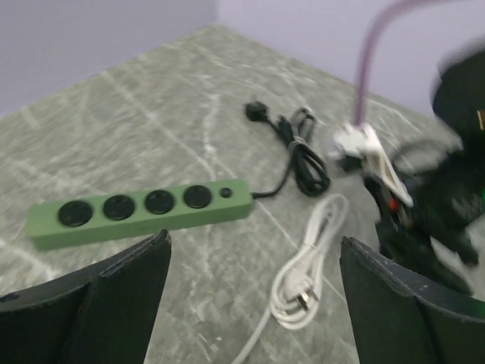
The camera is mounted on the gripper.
Suppose a sound pulse were emitted from the camera. Which would it hit later, the green power strip or the black plug?
the black plug
Which way would a fan aimed from the green power strip at the black plug push the air, right or left as seen by the camera?
right
Going left to right through the image, is the green power strip the first of the green power strip and the black plug you would count?
yes
